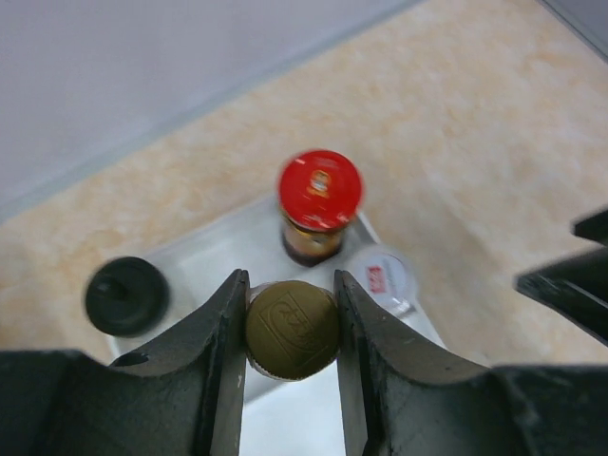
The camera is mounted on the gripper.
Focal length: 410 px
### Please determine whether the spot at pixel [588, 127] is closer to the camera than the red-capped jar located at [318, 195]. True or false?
False

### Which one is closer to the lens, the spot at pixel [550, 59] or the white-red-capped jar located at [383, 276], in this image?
white-red-capped jar located at [383, 276]

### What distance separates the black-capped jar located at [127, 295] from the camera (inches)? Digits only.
12.0

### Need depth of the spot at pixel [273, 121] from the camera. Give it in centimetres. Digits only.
49.6

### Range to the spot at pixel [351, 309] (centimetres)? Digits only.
10.8

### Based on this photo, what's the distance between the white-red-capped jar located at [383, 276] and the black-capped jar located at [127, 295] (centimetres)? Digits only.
19.9

